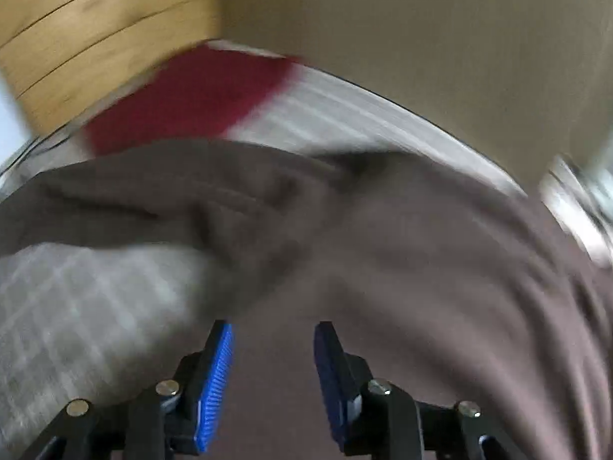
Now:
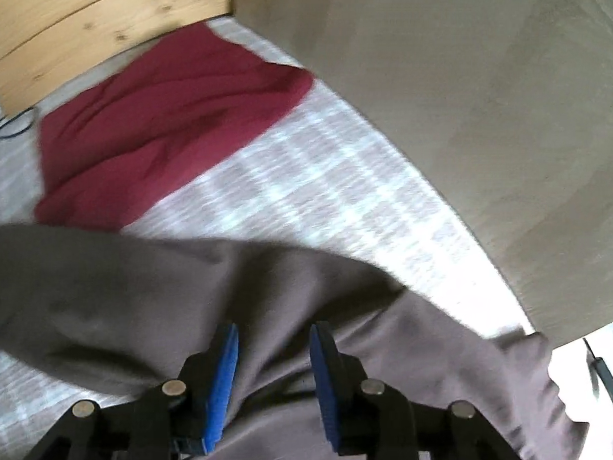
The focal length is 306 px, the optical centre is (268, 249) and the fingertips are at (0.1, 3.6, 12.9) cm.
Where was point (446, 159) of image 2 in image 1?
[415, 87]
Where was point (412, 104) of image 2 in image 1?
[379, 59]
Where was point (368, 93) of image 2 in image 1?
[344, 61]
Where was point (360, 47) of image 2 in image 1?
[329, 30]
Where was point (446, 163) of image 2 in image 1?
[416, 90]
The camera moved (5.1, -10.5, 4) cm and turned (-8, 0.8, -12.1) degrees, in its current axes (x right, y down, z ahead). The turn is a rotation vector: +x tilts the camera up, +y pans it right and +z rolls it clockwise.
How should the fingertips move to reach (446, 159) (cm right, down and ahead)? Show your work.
Same point in image 1: (415, 87)
Lens distortion: too large to triangulate
Depth ≈ 21.8 cm
Right of the camera ≈ 15.0 cm
Down from the camera ≈ -7.6 cm
Offset = (right, down, depth) - fingertips = (15.0, -7.6, 21.8) - (0.1, 3.6, 12.9) = (14.9, -11.2, 8.9) cm
Would the fingertips close on that exact spot? no
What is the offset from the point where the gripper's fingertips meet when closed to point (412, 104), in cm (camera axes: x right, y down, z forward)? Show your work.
Same point in image 1: (379, 59)
Lens distortion: too large to triangulate
Depth ≈ 22.0 cm
Right of the camera ≈ 12.3 cm
Down from the camera ≈ -12.4 cm
Offset = (right, down, depth) - fingertips = (12.3, -12.4, 22.0) - (0.1, 3.6, 12.9) = (12.2, -16.0, 9.1) cm
Would the fingertips close on that exact spot? no
